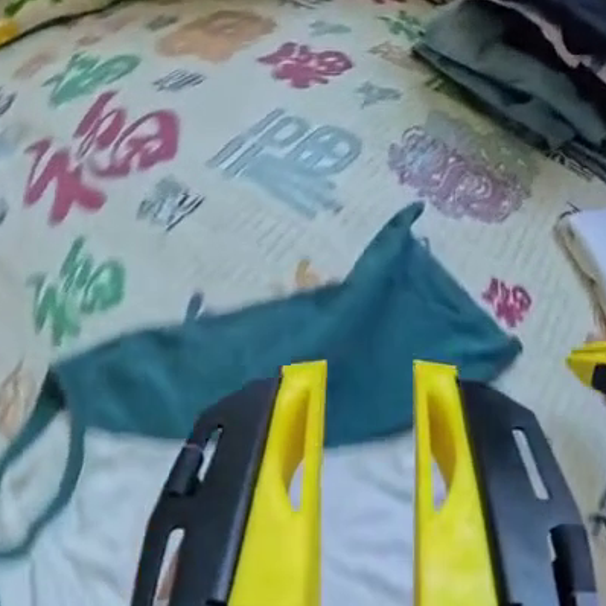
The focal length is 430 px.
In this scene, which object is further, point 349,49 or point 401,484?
point 349,49

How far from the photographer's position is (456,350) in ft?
1.239

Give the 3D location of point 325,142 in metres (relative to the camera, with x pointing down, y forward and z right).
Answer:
(-0.203, 0.525, 0.024)

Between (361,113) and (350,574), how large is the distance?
544 mm

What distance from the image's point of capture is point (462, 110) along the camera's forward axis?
566 millimetres

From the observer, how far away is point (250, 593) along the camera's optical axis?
6.0 centimetres

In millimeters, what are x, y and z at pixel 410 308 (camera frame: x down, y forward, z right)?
(4, 400, 102)

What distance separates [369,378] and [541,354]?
0.178m

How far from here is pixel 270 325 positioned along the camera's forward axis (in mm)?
399

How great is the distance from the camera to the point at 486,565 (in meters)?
0.059

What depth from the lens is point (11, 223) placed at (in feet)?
1.619

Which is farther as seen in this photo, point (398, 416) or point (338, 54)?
point (338, 54)

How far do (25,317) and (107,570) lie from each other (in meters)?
0.277

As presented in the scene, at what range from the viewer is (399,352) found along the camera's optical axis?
0.378 m

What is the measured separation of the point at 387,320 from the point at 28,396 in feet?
1.200

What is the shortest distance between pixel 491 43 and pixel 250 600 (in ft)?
2.312

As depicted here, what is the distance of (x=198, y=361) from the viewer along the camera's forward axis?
15.12 inches

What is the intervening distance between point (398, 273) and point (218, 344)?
185 mm

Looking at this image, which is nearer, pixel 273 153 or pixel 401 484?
pixel 401 484

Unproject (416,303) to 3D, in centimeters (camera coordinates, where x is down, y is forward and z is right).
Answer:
(0.0, 40.2, 10.9)

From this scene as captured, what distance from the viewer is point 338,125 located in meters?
0.543

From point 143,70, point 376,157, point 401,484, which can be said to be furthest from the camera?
point 143,70

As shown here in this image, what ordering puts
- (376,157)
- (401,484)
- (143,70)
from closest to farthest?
(401,484) → (376,157) → (143,70)
